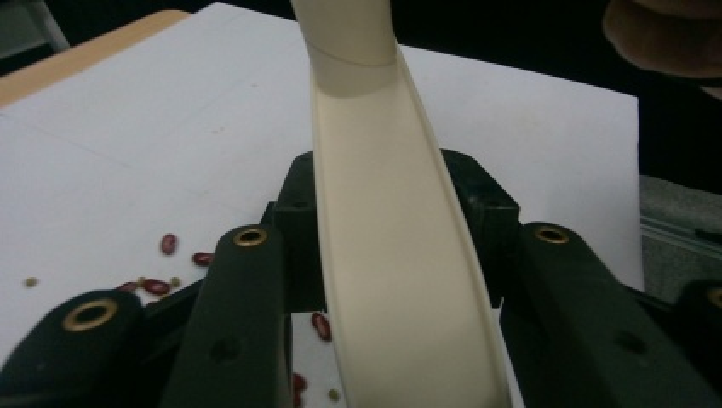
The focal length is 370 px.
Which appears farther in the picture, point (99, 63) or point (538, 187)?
point (99, 63)

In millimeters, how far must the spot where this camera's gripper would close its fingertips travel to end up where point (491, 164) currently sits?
200

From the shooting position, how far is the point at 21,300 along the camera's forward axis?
0.644ft

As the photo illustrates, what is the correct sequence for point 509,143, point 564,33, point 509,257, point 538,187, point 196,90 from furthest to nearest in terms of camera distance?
point 564,33, point 196,90, point 509,143, point 538,187, point 509,257

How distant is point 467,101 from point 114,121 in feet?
1.012

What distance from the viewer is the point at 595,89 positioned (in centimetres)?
36.7

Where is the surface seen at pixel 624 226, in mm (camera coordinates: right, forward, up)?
(173, 242, -15)

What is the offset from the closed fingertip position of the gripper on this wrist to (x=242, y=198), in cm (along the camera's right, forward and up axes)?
(-8.5, 14.3, 0.0)

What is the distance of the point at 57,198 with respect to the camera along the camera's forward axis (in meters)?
0.247

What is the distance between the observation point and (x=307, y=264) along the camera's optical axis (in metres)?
0.084

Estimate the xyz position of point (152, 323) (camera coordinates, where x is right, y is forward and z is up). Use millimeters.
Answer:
(-38, 66, -22)

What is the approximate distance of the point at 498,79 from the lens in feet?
1.231

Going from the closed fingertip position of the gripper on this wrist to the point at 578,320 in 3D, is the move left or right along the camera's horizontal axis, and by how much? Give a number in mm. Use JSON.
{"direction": "right", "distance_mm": 29}

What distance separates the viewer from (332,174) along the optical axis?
84mm

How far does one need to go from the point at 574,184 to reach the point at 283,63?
294mm

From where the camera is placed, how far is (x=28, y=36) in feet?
4.437

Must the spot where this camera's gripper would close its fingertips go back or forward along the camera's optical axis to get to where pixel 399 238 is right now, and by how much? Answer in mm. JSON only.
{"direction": "back", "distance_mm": 34}

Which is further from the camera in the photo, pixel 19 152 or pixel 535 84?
pixel 535 84

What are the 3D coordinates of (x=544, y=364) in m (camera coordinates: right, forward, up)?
(0.032, 0.065, -0.029)

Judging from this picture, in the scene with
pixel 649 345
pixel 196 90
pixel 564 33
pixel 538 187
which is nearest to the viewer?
pixel 649 345

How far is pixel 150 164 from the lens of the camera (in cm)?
27.2

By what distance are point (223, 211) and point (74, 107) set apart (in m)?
0.198

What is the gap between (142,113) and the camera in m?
0.317

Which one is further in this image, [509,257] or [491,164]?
[491,164]

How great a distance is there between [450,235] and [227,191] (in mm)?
214

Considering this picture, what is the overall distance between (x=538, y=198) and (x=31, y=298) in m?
0.312

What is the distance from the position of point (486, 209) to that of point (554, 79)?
0.369 metres
